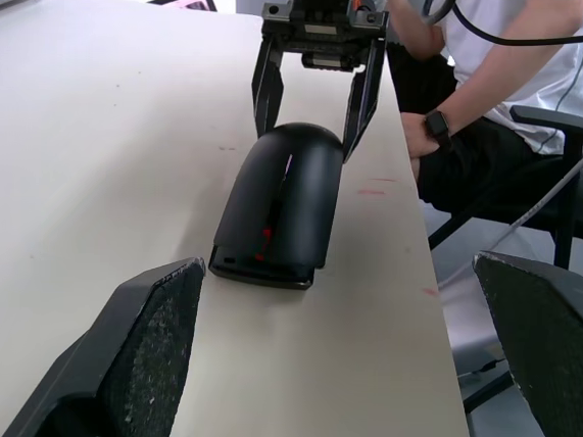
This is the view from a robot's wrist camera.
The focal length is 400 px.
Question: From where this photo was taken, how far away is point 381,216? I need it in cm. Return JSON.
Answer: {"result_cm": 26.9}

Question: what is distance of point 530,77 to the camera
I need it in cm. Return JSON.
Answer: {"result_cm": 73.5}

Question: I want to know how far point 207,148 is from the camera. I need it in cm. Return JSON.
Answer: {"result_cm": 32.8}

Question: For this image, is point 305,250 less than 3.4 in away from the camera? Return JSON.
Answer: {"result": false}

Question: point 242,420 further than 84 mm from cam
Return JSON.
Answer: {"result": true}

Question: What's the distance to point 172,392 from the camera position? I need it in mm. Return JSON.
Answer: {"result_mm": 78}

